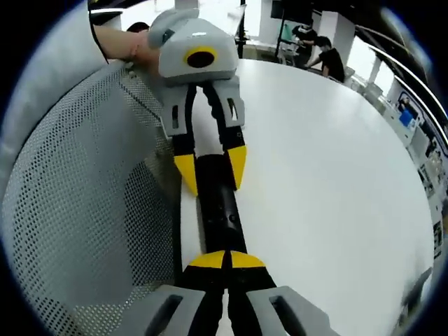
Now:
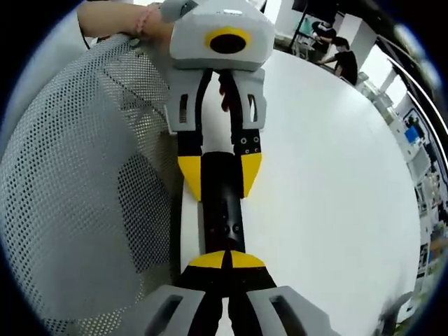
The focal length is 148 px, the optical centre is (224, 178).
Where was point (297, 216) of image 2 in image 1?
[294, 205]
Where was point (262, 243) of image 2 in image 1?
[262, 234]
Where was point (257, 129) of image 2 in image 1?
[238, 126]
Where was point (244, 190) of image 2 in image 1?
[236, 182]
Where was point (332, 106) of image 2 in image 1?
[320, 104]
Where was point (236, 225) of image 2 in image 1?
[232, 215]
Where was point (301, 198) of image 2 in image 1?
[296, 188]
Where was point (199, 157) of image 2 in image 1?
[192, 156]
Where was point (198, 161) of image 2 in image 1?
[191, 159]
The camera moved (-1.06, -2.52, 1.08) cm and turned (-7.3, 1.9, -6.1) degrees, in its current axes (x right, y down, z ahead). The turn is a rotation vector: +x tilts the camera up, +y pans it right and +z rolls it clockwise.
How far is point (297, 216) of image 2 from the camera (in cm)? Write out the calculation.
Match in image 1: (294, 205)
Lens distortion: too large to triangulate
Depth by eye ≈ 15.6 cm
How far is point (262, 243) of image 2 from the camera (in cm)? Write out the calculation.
Match in image 1: (262, 234)
Lens distortion: too large to triangulate
Depth by eye ≈ 14.0 cm
